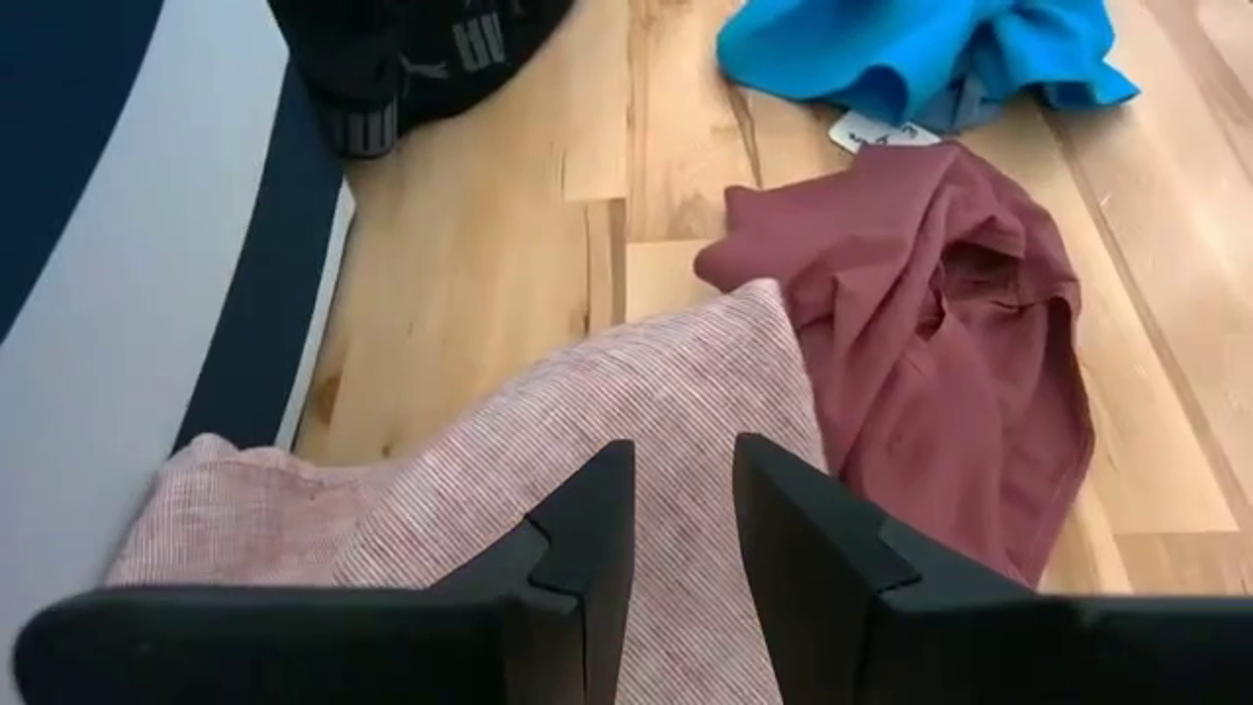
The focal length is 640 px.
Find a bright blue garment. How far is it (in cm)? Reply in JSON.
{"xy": [907, 59], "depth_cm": 29.2}
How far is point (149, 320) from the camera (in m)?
0.165
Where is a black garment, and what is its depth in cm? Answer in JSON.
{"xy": [402, 59], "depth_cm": 33.2}
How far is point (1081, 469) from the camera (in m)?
0.237
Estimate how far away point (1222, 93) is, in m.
0.332
